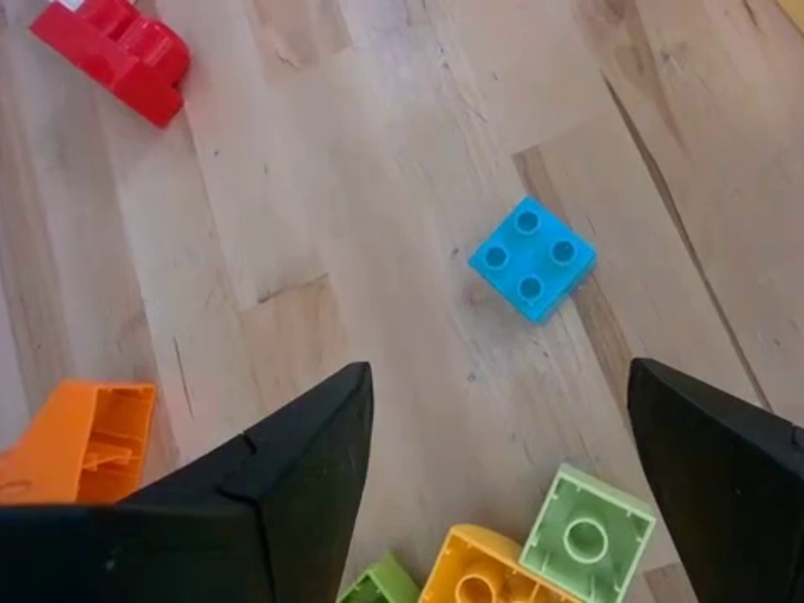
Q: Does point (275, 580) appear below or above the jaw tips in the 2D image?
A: Below.
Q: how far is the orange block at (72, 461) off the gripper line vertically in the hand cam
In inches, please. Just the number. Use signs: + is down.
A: 3.0
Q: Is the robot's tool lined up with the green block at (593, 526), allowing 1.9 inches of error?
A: No.
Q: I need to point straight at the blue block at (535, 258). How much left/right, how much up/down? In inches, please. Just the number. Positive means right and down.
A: 0.6, -0.1
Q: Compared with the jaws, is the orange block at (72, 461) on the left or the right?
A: left
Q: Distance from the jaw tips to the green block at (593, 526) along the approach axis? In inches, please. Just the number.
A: 1.5
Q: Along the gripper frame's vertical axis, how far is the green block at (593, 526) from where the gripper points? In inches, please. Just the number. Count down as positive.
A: 2.7
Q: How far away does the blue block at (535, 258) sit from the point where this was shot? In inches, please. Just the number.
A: 7.2
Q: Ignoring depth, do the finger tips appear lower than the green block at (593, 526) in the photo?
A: No.
